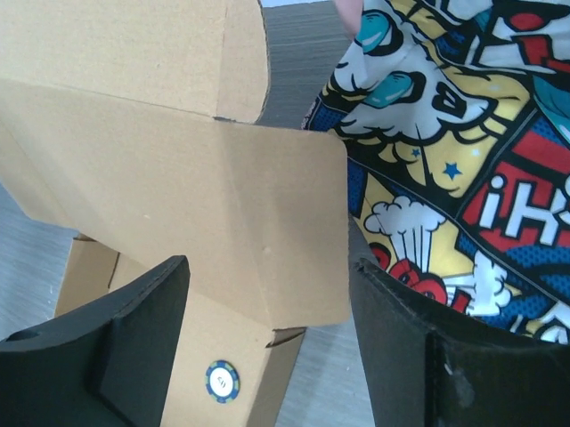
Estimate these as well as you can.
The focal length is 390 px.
### Suppose the image is mirrored across its vertical midline. Is the plain brown corrugated cardboard box at [101, 101] then left or right of centre?
right

### If the plain brown corrugated cardboard box at [101, 101] slid sideways at a constant speed, which way, right or left, would get it out of the photo later?
right

